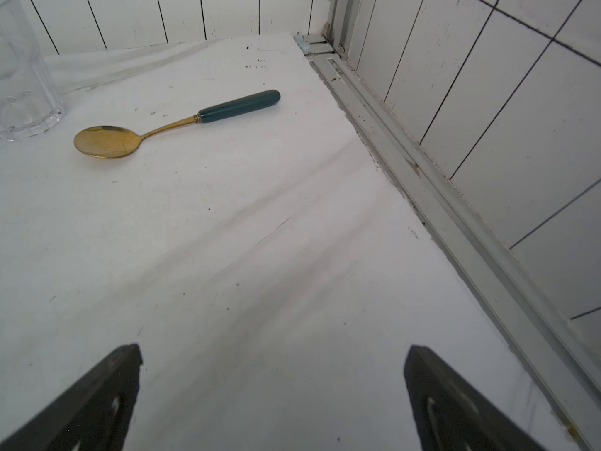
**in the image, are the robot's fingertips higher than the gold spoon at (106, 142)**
No.

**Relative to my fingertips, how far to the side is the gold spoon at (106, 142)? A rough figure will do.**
14 centimeters to the left.

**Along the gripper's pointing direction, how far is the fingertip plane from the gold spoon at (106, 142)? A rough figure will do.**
Roughly 16 centimeters.

